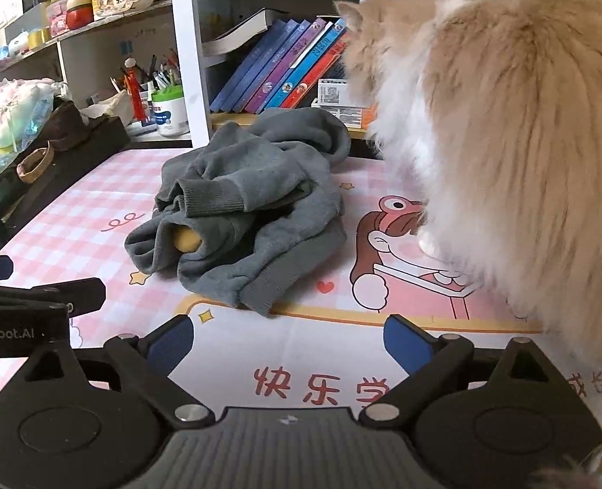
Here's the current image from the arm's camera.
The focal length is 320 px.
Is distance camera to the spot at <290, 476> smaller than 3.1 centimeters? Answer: No
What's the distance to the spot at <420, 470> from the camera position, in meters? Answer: 0.040 meters or so.
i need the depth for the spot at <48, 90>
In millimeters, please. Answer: Maybe 481 millimeters.
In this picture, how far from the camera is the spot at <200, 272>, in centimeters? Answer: I'd estimate 29.0 centimeters.
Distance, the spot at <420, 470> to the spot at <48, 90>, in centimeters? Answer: About 79.7 centimeters, straight-line.
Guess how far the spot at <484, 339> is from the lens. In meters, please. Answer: The depth is 0.248 meters.
